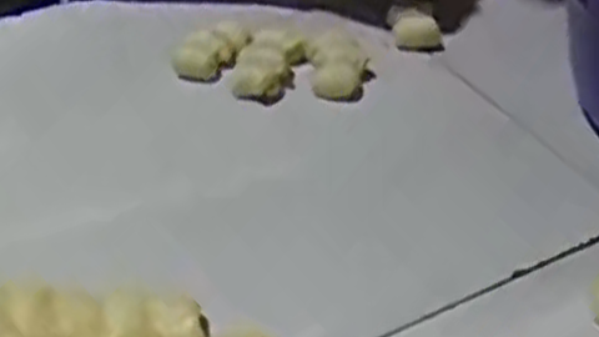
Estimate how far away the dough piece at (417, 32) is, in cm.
85.9
